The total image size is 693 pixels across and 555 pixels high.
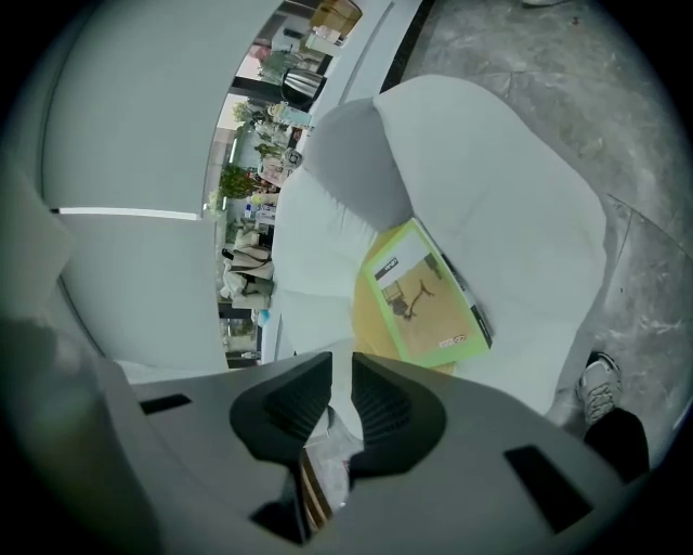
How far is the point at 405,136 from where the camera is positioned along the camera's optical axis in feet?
0.68

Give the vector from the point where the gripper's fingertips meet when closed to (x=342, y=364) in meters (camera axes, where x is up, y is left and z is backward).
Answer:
(-0.218, 0.000, -0.346)

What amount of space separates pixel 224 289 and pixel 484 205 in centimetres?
136.1

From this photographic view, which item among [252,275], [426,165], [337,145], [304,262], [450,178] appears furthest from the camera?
[252,275]

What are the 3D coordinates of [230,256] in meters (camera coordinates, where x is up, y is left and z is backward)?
(0.100, 0.638, -0.796)

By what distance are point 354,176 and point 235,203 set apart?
1.34 meters

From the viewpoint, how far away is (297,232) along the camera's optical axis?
1.731 ft

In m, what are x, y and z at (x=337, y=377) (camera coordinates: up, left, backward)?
(-0.305, 0.022, -0.433)

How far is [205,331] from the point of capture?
1.14 m

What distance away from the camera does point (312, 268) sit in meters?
0.56

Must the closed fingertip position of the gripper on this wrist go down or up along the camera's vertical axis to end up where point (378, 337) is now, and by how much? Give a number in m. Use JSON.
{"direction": "down", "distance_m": 0.104}

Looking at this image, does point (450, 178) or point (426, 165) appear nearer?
point (450, 178)

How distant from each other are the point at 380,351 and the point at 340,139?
50.0 centimetres

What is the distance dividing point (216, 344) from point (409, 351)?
1759 millimetres

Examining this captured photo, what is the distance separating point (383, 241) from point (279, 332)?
1.18 meters

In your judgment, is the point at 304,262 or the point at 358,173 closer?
the point at 358,173

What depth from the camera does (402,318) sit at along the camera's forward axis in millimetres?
290

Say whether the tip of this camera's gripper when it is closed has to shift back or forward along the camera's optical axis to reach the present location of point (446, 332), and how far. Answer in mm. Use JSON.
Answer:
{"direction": "forward", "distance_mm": 118}

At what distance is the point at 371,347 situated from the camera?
0.40m

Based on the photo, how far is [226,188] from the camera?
3.653ft

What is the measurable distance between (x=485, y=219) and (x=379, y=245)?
0.911ft

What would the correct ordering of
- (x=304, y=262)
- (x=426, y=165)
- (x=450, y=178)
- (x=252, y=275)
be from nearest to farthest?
(x=450, y=178) → (x=426, y=165) → (x=304, y=262) → (x=252, y=275)

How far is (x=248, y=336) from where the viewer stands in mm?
1826

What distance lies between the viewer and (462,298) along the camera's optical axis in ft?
0.68

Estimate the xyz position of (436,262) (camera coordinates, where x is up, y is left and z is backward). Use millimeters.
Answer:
(18, -146, -239)

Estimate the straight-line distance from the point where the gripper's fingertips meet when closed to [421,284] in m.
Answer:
0.21
